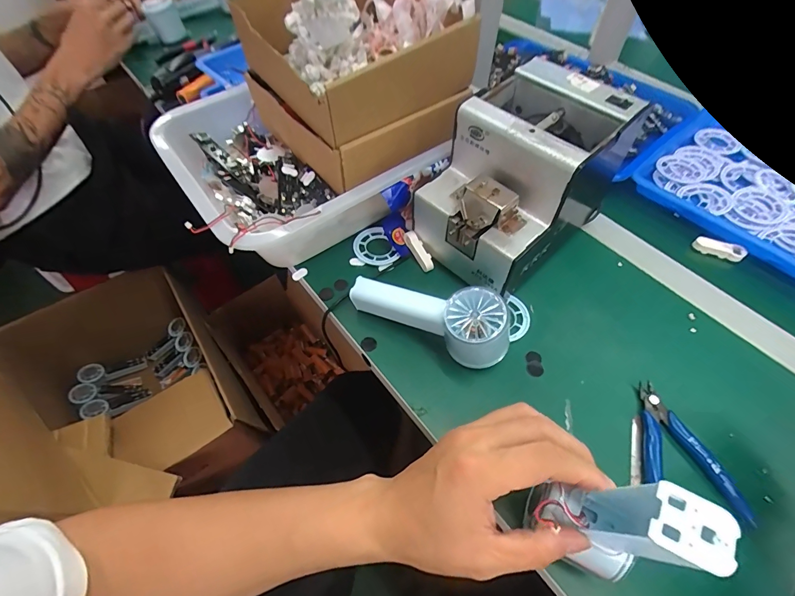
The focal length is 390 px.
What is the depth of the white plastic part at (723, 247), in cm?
44.7
